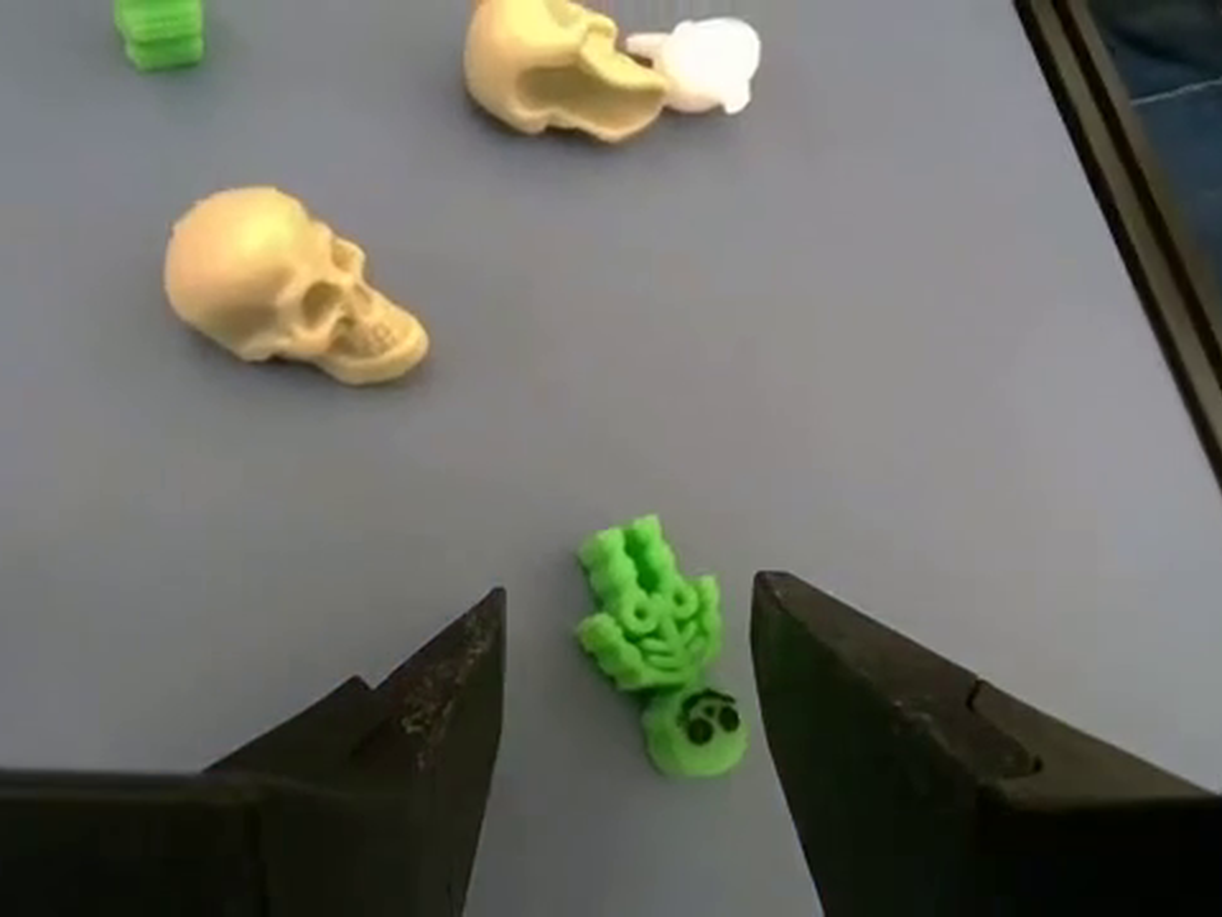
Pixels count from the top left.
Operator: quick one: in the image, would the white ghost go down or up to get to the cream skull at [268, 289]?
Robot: down
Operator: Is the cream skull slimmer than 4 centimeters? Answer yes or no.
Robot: Yes
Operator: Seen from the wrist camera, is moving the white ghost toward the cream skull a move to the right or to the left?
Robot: left
